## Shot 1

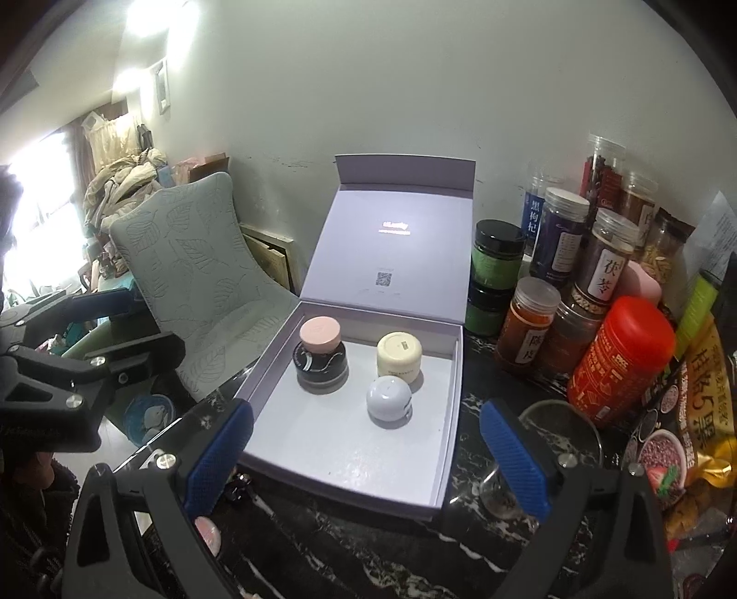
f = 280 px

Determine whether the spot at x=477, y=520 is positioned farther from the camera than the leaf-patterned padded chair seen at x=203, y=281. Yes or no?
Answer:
no
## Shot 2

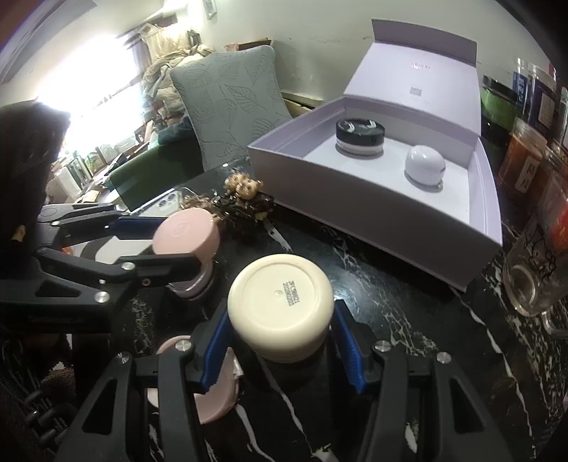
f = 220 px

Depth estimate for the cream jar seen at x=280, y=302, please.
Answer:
9.9 centimetres
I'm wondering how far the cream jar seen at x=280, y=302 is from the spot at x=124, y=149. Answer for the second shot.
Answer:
417.8 centimetres
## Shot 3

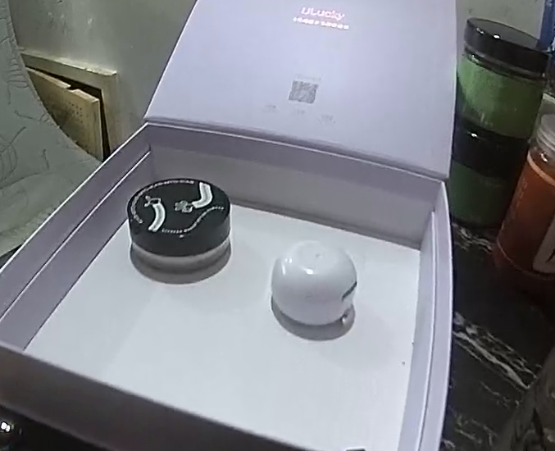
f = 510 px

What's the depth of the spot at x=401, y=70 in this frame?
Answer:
37.4 centimetres
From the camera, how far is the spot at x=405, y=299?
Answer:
32.3 centimetres
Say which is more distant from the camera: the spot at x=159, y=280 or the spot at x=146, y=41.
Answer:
the spot at x=146, y=41
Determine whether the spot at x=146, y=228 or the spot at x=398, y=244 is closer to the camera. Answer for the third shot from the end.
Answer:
the spot at x=398, y=244
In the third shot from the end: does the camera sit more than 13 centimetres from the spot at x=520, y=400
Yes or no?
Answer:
yes
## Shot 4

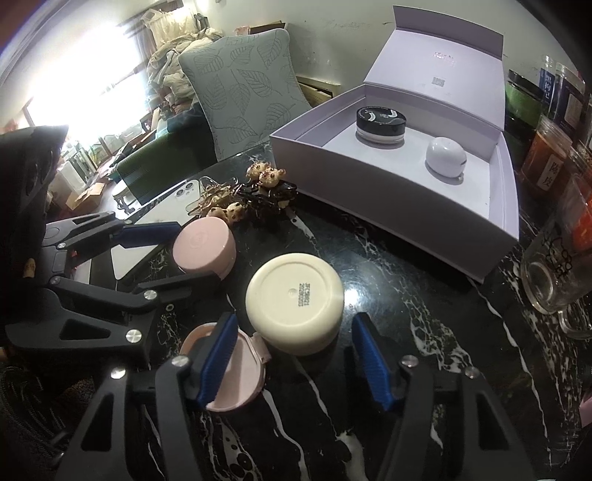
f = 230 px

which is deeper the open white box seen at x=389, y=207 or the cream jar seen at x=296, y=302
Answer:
the open white box
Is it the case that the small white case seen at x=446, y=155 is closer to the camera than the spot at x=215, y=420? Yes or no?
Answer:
no
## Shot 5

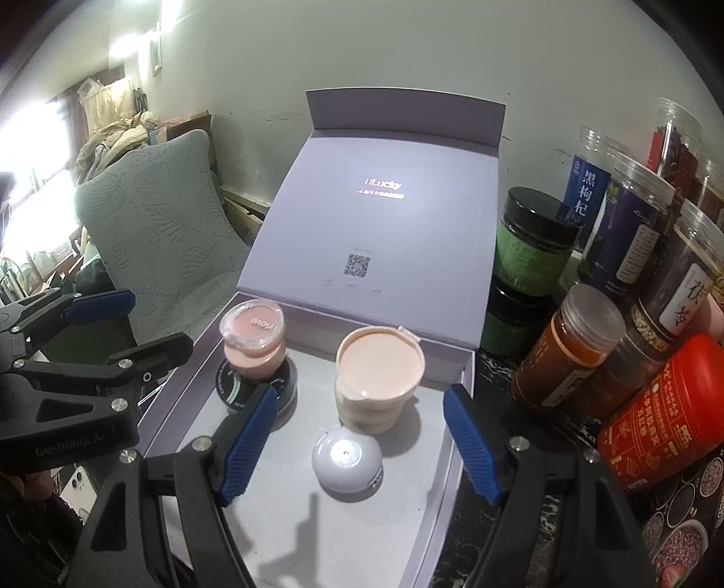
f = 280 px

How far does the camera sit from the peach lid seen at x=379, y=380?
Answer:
17.2 centimetres
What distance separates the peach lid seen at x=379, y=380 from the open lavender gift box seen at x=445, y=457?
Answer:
8.1 centimetres
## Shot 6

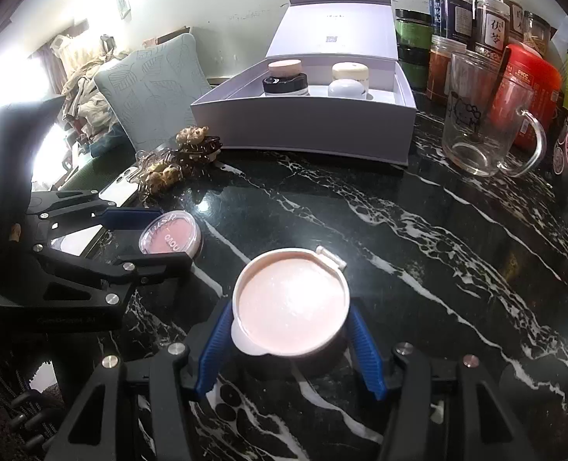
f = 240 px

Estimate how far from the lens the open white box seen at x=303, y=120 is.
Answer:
19.9 centimetres
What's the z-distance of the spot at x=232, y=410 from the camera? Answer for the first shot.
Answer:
9.5 centimetres
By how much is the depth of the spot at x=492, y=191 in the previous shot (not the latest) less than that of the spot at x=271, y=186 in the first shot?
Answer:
58.9 centimetres
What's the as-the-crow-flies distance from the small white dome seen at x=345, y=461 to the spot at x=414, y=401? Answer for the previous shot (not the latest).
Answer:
9.1 centimetres
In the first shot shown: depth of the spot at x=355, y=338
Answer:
40.7 centimetres
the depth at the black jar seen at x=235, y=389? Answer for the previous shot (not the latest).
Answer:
20.6 centimetres
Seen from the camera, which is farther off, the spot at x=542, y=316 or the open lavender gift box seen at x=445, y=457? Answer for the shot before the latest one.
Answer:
the spot at x=542, y=316
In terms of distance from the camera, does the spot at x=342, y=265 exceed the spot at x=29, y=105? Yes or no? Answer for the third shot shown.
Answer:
no
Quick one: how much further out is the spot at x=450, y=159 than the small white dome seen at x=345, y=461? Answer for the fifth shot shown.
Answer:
8.0 centimetres
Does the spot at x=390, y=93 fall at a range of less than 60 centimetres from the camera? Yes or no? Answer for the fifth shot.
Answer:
yes
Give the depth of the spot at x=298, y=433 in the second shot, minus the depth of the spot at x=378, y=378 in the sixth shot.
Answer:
3.4 centimetres
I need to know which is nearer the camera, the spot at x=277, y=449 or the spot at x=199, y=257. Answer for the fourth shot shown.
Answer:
the spot at x=277, y=449
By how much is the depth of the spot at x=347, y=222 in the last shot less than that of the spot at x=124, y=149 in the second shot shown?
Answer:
260.4 centimetres
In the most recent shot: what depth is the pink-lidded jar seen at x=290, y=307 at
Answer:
11.3 centimetres
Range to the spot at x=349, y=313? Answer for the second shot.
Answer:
10.1 centimetres
